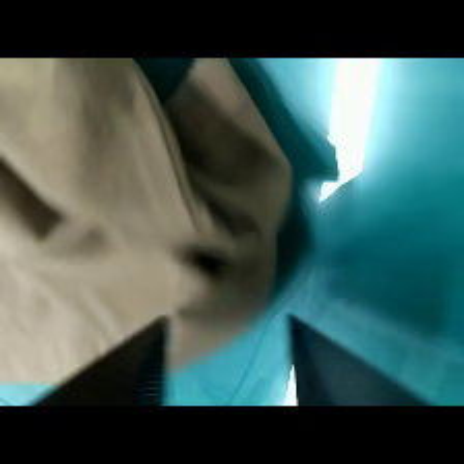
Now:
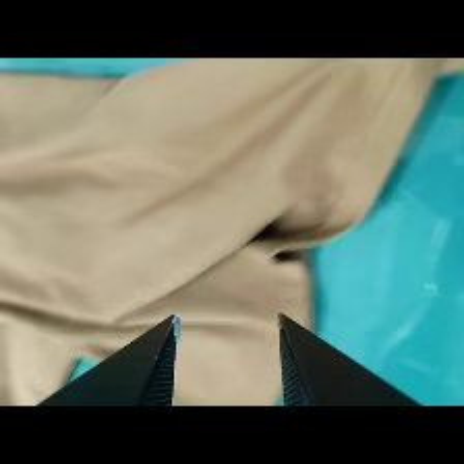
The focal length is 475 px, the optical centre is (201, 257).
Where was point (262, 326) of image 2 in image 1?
out of view
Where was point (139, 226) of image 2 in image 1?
out of view
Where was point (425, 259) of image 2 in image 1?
out of view
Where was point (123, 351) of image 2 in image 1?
on the gripper
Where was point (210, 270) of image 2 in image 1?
out of view
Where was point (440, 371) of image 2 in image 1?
out of view
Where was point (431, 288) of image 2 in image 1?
out of view
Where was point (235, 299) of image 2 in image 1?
out of view
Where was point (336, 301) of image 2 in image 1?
out of view
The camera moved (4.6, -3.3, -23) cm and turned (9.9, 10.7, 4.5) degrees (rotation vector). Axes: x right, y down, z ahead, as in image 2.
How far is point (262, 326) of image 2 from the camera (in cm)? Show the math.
In image 1: out of view, so can't triangulate
Depth ≈ 38.4 cm
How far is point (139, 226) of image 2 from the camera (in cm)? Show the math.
In image 1: out of view, so can't triangulate
Depth ≈ 39.3 cm
